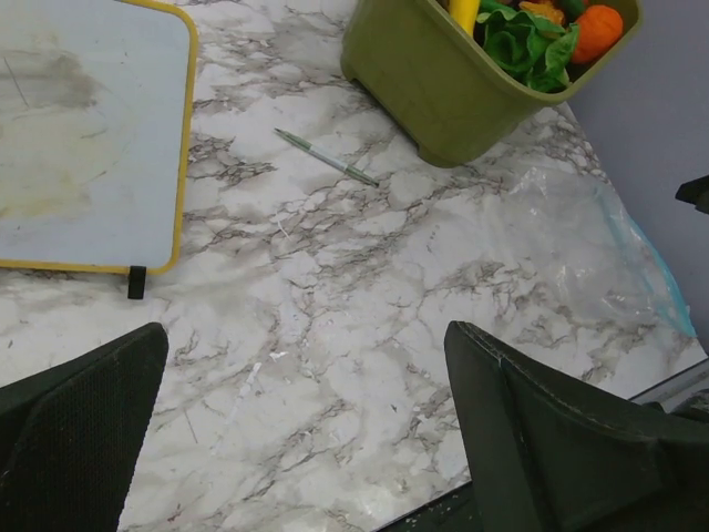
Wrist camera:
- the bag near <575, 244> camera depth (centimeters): 69.1
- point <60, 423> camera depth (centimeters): 8.7
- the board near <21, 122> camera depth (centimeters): 33.2
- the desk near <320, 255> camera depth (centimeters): 51.2
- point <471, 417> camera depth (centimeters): 13.4
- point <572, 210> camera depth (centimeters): 71.8
